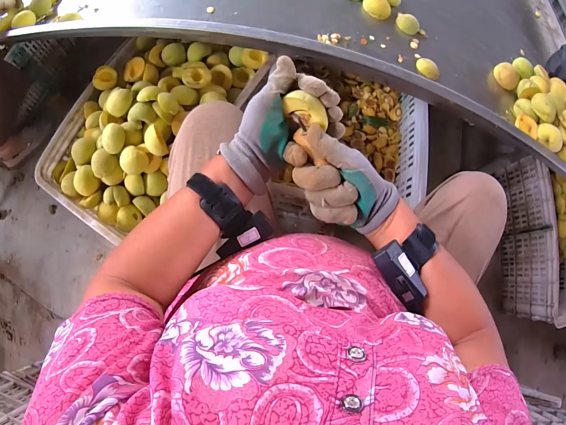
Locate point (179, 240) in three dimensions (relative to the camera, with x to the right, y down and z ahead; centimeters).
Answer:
(-10.4, 2.8, 30.7)

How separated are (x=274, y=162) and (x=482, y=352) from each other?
1.020 feet

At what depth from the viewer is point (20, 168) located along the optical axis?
84.1 centimetres

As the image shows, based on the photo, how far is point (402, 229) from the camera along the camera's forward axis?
0.341 meters

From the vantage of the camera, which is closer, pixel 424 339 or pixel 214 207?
pixel 424 339

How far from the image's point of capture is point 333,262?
31.8 cm

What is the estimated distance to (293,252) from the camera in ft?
1.075

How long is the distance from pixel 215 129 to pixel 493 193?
0.427 metres

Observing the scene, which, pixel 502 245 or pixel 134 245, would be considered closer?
pixel 134 245

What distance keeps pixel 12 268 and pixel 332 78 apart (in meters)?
1.210

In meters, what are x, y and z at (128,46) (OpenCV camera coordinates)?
(-0.374, -0.438, 0.659)

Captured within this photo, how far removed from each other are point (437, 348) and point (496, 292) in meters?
1.005

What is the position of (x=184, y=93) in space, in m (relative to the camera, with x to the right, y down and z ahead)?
(-0.192, -0.246, 0.588)

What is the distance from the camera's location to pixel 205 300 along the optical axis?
236 mm

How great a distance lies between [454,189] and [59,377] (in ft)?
1.730

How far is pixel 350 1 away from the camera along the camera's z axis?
1.780 feet

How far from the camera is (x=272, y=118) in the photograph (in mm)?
334

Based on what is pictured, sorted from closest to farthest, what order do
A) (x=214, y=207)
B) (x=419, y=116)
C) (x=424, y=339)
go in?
(x=424, y=339) → (x=214, y=207) → (x=419, y=116)

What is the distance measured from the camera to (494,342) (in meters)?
0.266

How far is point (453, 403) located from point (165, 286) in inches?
11.30

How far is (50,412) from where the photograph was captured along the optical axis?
0.114 metres

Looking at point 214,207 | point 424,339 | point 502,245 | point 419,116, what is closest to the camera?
point 424,339
